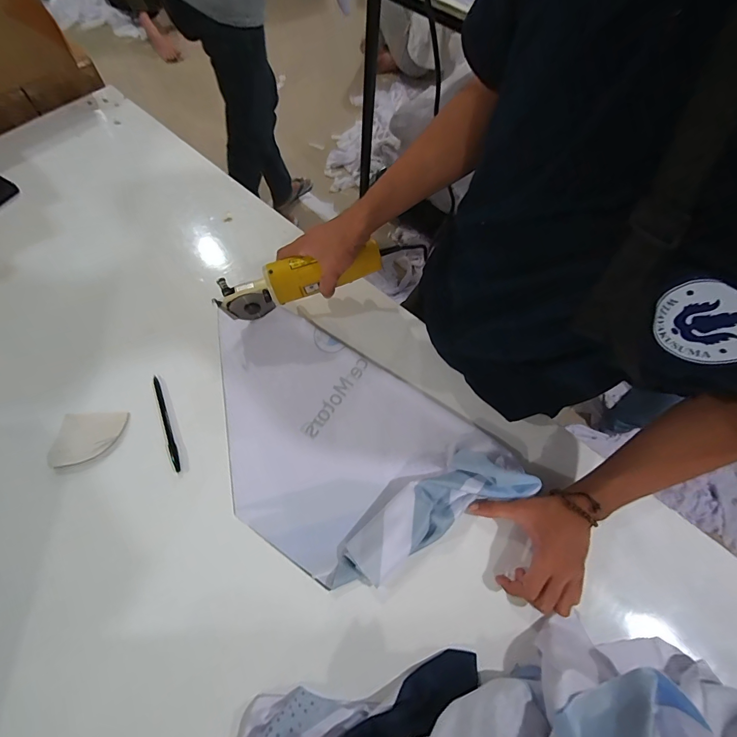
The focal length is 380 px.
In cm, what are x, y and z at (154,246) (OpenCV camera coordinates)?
(-36.6, -20.8, 64.9)

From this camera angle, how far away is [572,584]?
1.447 feet

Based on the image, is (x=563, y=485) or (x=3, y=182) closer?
(x=563, y=485)

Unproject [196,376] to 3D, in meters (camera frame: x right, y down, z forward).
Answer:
(-0.250, 0.011, 0.549)

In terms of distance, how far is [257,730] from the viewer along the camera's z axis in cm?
38.7

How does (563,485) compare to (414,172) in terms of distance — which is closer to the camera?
(414,172)

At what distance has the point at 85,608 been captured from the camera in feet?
1.427

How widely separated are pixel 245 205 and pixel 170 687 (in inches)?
27.87

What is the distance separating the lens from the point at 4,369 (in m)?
0.550

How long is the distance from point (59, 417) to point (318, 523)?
1.261 ft

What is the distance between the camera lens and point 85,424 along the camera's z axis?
20.35 inches

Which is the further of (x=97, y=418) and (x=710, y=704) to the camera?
(x=97, y=418)

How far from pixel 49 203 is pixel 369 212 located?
607mm

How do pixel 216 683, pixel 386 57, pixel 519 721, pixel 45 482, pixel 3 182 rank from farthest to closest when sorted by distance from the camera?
pixel 386 57 → pixel 3 182 → pixel 45 482 → pixel 216 683 → pixel 519 721

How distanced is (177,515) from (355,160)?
5.939 feet

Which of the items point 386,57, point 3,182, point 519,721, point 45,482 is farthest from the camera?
point 386,57

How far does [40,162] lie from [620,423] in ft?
3.576

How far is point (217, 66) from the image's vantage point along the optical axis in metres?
1.110

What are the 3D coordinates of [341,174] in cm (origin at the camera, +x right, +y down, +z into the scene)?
(-13.1, -92.8, 181.6)

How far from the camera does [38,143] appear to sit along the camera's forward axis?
74.2 cm

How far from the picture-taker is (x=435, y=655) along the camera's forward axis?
1.401ft

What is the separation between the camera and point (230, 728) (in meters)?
0.393

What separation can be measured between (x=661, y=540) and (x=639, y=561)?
4.8 cm
